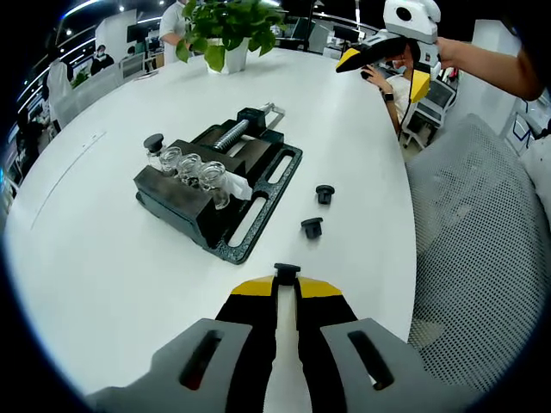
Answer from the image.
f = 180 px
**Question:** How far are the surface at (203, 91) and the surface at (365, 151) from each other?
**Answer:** 15.1in.

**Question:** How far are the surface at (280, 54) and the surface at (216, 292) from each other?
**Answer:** 50.5in.

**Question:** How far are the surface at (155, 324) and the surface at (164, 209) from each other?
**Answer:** 3.7in.

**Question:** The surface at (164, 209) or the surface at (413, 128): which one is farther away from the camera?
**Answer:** The surface at (413, 128).

